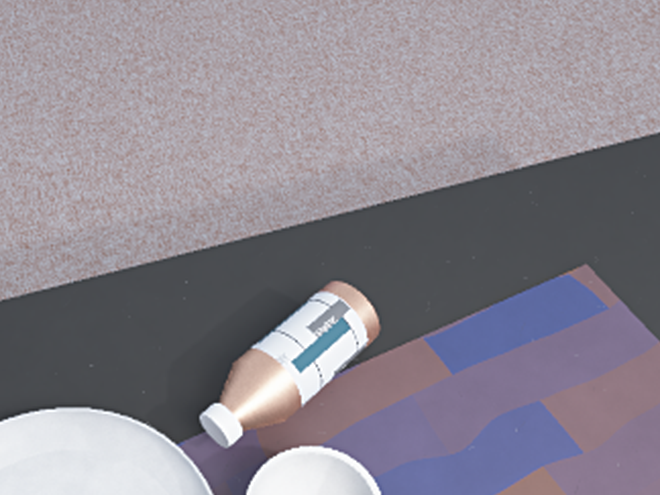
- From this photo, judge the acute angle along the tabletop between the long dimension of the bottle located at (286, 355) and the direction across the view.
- About 49°.
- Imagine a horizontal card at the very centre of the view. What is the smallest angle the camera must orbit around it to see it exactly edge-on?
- About 49°.
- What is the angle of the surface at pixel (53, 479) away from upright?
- About 90°.
